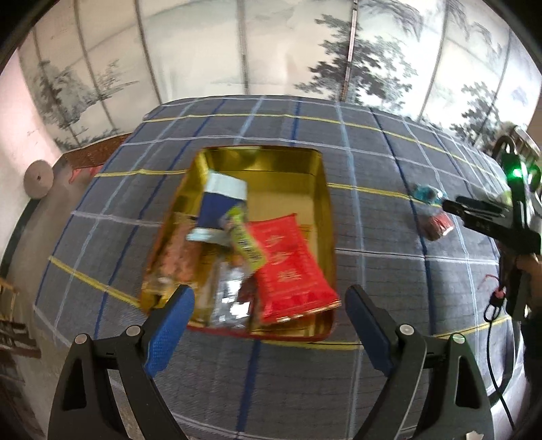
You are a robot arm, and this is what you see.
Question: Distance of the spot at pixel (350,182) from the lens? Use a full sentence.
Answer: The spot at pixel (350,182) lies at roughly 30.2 cm from the camera.

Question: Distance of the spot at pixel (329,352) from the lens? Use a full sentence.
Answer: The spot at pixel (329,352) lies at roughly 17.5 cm from the camera.

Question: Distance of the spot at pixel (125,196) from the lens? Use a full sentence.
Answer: The spot at pixel (125,196) lies at roughly 29.9 cm from the camera.

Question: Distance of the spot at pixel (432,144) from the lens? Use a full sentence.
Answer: The spot at pixel (432,144) lies at roughly 39.5 cm from the camera.

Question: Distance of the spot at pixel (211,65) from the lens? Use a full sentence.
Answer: The spot at pixel (211,65) lies at roughly 76.3 cm from the camera.

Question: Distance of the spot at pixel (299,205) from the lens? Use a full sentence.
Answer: The spot at pixel (299,205) lies at roughly 27.7 cm from the camera.

